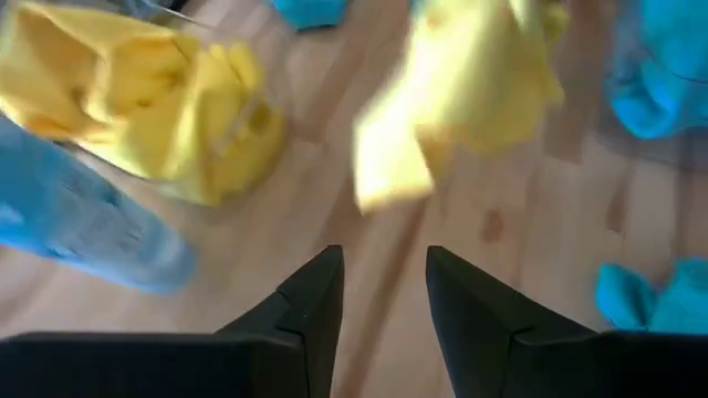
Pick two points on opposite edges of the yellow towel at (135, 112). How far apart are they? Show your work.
True size: about 13.0 cm
Opposite edges: (123, 168), (156, 26)
Size in pixels = sqrt((156 - 123)^2 + (168 - 26)^2) = 146 px
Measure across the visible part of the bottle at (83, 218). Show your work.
True size: about 5.4 cm
Opposite edges: (61, 262), (104, 180)
Size in pixels = sqrt((104 - 61)^2 + (262 - 180)^2) = 93 px
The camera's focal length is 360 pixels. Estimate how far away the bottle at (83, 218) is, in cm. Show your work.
Distance = focal length * true size / size in pixels = 360 * 5.4 / 93 = 20.9 cm
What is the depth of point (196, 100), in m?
0.298
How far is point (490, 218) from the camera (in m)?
0.346
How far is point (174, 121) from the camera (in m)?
0.312
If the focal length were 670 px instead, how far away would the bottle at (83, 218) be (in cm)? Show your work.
Distance = focal length * true size / size in pixels = 670 * 5.4 / 93 = 38.9 cm
